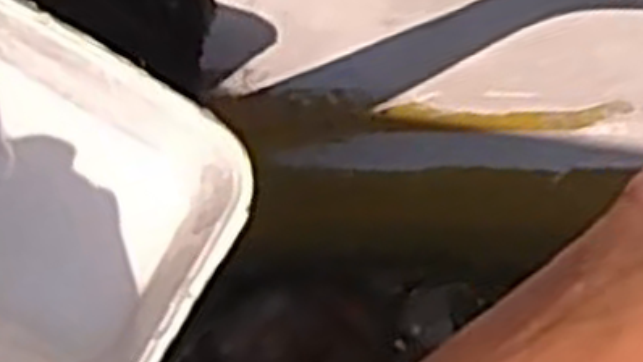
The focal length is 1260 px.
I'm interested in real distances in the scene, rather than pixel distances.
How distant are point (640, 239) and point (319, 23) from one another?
11.15 inches

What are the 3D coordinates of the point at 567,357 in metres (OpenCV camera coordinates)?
(0.064, 0.046, 0.344)

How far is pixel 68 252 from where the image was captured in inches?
19.87

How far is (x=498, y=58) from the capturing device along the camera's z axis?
0.662m

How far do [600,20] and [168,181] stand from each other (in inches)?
8.76

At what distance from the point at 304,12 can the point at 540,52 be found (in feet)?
0.448

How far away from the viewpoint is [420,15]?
0.585 m

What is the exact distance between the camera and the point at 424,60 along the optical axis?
0.662 m

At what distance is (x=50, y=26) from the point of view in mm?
462

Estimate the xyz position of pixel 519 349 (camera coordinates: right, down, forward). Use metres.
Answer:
(0.053, 0.046, 0.354)

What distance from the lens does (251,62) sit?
2.165ft

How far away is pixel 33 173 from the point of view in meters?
0.504

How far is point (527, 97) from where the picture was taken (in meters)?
0.737

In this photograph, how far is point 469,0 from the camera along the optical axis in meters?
0.563

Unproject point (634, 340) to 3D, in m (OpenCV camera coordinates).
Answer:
(0.079, 0.040, 0.336)

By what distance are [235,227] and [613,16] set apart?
9.08 inches
